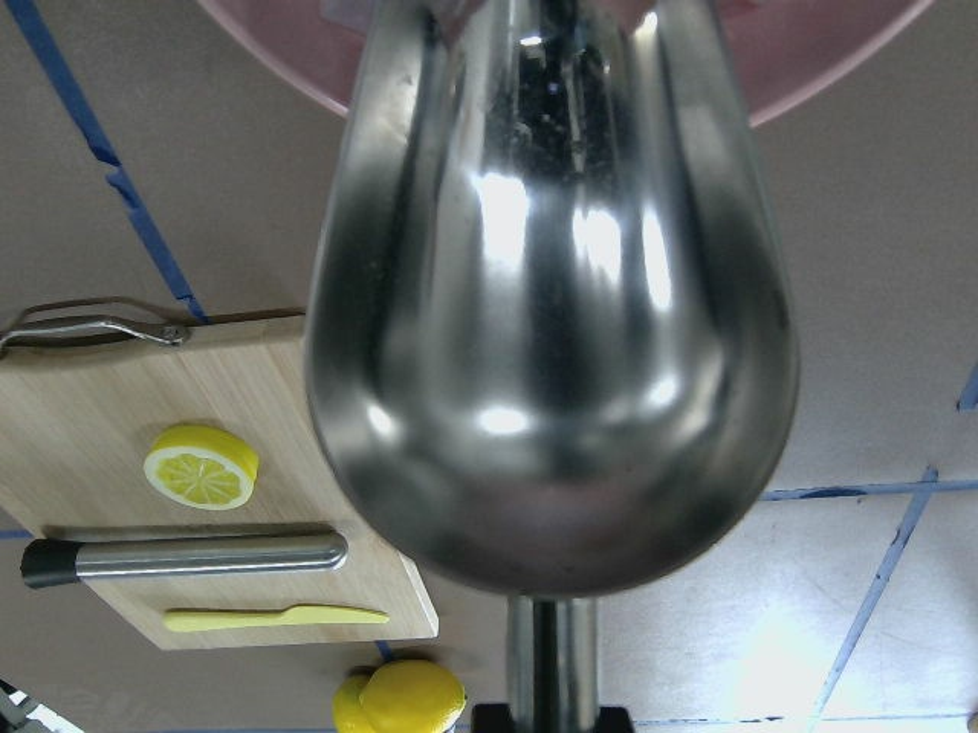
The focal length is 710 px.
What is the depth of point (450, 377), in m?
0.134
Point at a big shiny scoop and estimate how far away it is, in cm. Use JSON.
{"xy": [552, 307], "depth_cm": 13.4}
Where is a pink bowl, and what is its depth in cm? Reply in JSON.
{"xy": [289, 45], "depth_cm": 17.3}
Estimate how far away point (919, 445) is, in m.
0.408
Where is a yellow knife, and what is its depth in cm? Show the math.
Position in the image: (274, 619)
Edge pixels: (164, 622), (384, 613)
Size in pixels = sqrt((384 - 164)**2 + (622 - 613)**2) = 220 px
Real size ~ 17.1 cm
Distance = focal length * real size / size in pixels = 710 * 17.1 / 220 = 55.2 cm
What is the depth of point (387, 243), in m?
0.147
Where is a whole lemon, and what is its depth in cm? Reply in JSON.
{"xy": [399, 700], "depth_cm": 60.1}
